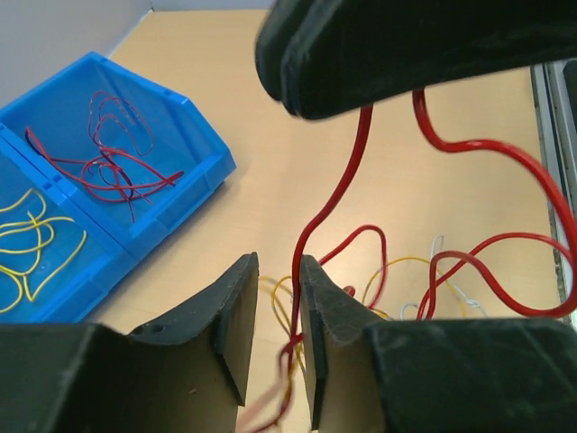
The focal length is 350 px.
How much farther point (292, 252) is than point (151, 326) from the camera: 12 in.
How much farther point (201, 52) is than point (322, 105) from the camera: 22 in.
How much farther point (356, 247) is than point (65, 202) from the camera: 2 in.
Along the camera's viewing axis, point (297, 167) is 17 in out.
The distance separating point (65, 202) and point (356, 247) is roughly 11 in.
